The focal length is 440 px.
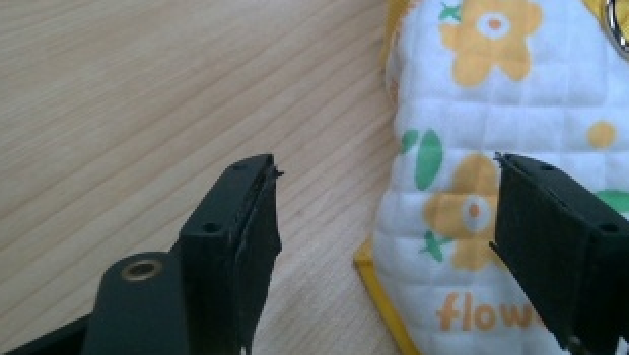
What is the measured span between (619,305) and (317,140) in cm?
11.7

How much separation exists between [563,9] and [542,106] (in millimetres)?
29

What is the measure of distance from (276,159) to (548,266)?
10.8cm

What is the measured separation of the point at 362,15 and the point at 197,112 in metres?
0.086

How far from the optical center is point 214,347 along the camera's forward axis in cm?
7.6

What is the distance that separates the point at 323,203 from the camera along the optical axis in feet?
0.512

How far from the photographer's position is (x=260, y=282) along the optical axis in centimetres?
8.9

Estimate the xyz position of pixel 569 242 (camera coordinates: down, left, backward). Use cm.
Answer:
(1.0, -4.1, -6.8)

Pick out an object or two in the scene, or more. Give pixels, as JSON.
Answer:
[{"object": "metal ring", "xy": [627, 23]}]

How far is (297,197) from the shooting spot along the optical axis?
0.157 m

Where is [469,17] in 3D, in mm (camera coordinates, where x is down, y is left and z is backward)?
(-43, -41, -114)

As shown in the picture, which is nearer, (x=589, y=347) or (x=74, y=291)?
(x=589, y=347)

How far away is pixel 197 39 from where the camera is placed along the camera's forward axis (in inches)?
7.59

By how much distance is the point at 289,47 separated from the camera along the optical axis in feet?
0.621

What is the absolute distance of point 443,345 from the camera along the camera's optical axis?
0.354 feet

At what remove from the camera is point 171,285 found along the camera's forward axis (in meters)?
0.064

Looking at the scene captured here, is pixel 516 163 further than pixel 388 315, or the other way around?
pixel 388 315

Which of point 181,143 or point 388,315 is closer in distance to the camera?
point 388,315
